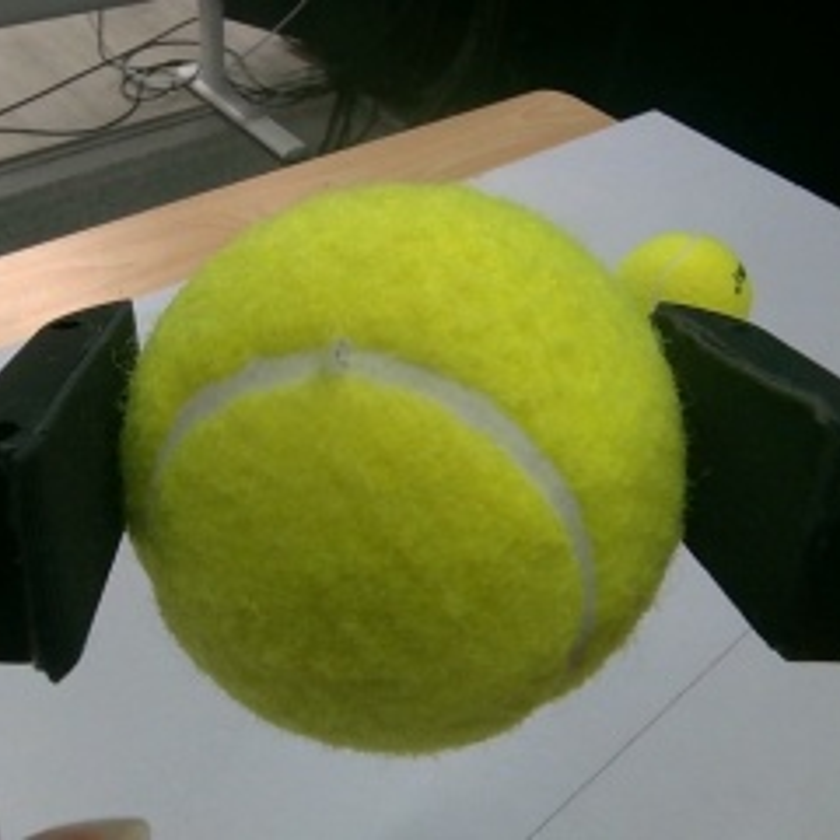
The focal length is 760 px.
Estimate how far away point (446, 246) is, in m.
0.081
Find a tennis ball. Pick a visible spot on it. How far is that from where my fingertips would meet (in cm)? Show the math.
Where the fingertips would meet: pixel (376, 387), depth ≈ 10.8 cm
Tennis ball: pixel (400, 435), depth ≈ 7.4 cm
Ahead = object depth − fingertip depth = 7.4 − 10.8 = -3.4 cm
Right of the fingertips ≈ 0.1 cm
Down from the fingertips ≈ 0.6 cm
Total distance = √(ahead² + right² + down²) = √((-3.4)² + 0.1² + 0.6²) = 3.5 cm
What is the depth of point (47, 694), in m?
0.257
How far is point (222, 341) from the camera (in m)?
0.083
